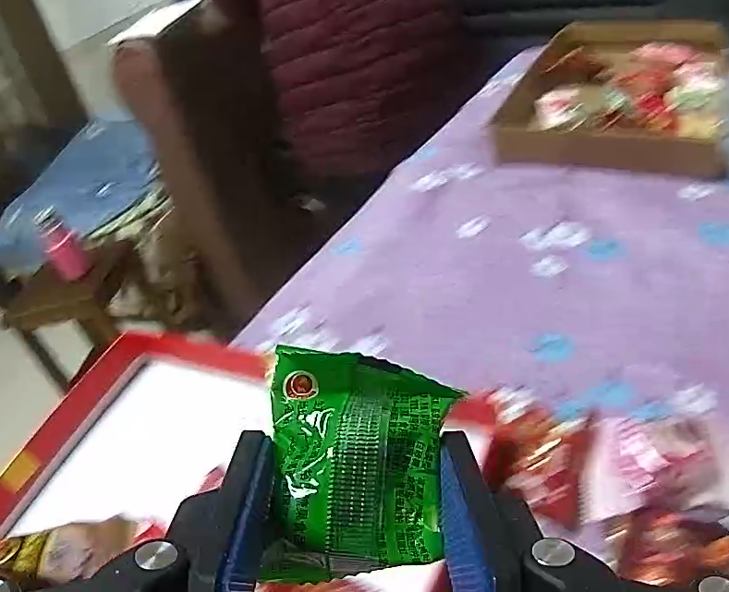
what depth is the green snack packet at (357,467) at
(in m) 0.107 meters
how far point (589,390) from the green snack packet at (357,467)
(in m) 0.203 meters
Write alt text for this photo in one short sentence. A gripper holds a small shiny packet above a bed or table with a floral cover and boxes of wrapped items.
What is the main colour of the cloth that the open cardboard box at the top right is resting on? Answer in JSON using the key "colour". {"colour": "purple"}
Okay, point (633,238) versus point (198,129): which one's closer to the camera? point (633,238)
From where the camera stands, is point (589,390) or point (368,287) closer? point (589,390)
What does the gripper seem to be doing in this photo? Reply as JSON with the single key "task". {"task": "picking up or moving a small wrapped packet"}
